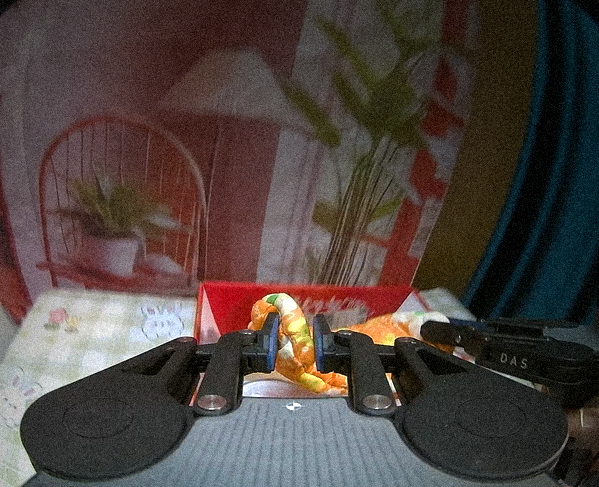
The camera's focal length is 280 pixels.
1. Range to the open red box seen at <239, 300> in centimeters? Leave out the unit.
33.5
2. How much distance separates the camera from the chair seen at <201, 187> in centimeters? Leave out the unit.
47.5
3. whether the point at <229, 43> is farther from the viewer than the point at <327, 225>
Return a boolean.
false
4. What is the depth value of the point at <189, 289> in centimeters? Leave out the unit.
57.4
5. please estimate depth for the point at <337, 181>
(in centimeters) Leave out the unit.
50.6
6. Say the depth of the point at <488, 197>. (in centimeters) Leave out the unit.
58.5
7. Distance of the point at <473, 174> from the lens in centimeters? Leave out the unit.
54.7
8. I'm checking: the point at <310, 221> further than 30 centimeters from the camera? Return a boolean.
true
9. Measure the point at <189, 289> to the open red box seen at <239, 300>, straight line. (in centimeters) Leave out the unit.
28.7
